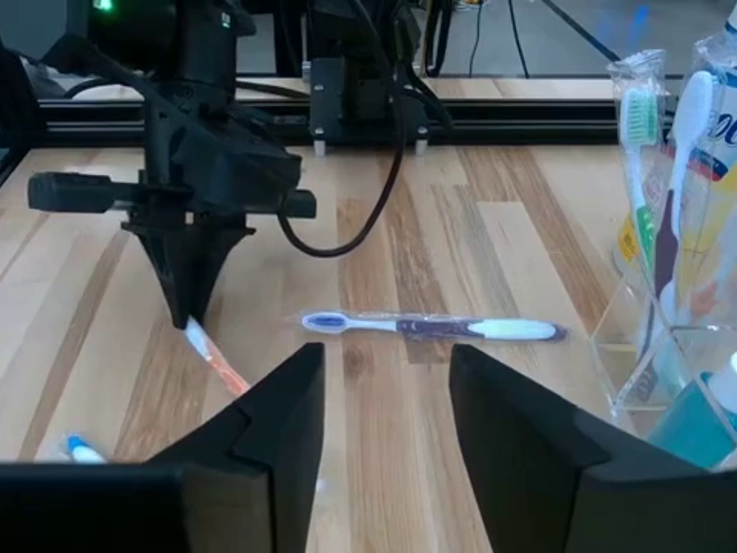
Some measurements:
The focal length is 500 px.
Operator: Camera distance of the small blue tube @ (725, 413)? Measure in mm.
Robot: 233
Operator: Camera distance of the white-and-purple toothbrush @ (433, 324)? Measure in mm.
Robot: 358
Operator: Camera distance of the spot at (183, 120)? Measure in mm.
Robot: 277
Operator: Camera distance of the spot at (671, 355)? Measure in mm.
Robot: 289
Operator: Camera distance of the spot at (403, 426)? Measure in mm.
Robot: 302
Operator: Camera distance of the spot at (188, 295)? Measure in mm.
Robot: 328
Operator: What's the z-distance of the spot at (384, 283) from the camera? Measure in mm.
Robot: 389
